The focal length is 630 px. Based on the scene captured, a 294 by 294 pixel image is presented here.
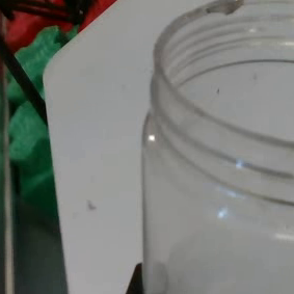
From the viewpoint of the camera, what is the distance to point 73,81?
73.3cm

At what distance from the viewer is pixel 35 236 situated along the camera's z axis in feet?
2.870

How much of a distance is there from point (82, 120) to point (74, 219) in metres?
0.134

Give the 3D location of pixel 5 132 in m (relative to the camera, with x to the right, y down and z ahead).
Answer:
(-0.203, -0.021, 0.896)

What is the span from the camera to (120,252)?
0.519m

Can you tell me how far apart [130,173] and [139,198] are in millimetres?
37

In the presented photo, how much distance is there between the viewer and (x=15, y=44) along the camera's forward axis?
1047mm

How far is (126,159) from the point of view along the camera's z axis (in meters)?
0.585

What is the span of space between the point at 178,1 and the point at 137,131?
17.2 cm

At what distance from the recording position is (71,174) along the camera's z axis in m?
0.629

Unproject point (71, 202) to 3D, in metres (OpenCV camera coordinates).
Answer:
(-0.073, 0.054, 0.602)

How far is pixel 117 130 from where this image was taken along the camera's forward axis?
24.49 inches

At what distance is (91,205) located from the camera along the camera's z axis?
580 mm

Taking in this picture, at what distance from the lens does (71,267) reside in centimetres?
54.5

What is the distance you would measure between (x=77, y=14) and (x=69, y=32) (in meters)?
0.080

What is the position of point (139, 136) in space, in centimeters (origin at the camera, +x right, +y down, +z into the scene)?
(-0.7, -1.0, 59.3)
